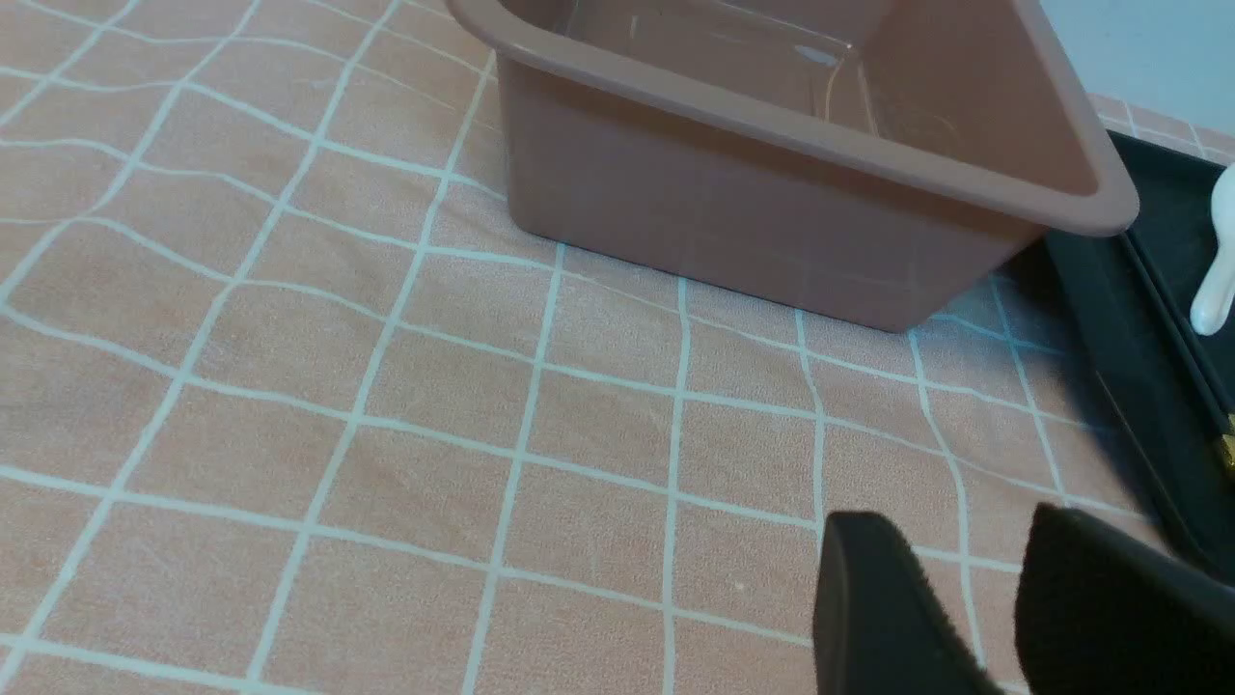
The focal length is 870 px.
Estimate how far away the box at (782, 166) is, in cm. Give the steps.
Actual span ≈ 21.4 cm
Opposite edges: (507, 166), (1123, 166)
Apparent span = 1123 − 507 = 616 px
Distance = focal length × actual span / apparent span = 870 × 21.4 / 616 = 30.2 cm
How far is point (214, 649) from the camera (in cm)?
20.3
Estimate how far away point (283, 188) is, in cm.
31.0
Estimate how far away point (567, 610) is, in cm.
23.8
